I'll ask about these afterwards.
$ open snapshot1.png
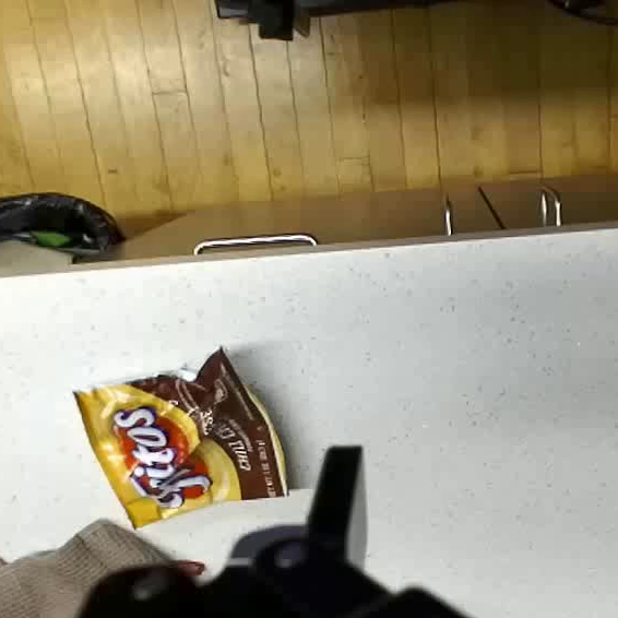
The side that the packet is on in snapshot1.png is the left.
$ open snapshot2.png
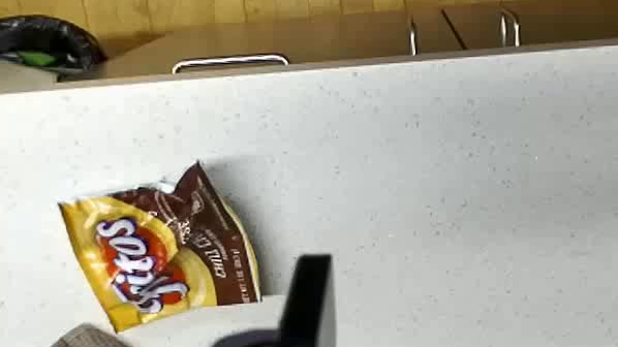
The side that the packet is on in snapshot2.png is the left.
